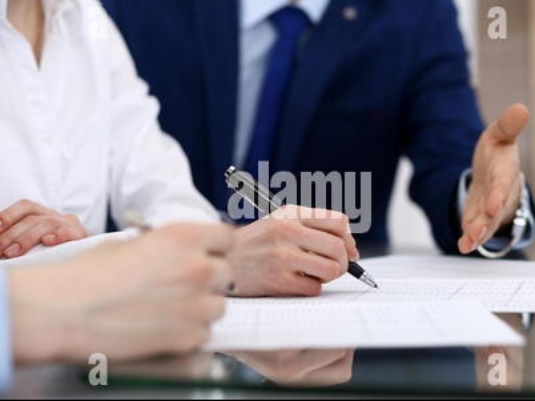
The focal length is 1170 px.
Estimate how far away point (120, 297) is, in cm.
63.5
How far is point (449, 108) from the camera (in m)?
1.334
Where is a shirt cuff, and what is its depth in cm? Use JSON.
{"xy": [501, 240], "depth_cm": 106.6}
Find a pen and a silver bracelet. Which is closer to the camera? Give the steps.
Pen: pixel (273, 205), depth: about 86.2 cm
Silver bracelet: pixel (515, 227), depth: about 105.6 cm
Compare the depths: 86.2 < 105.6
Answer: pen
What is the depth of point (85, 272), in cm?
63.8
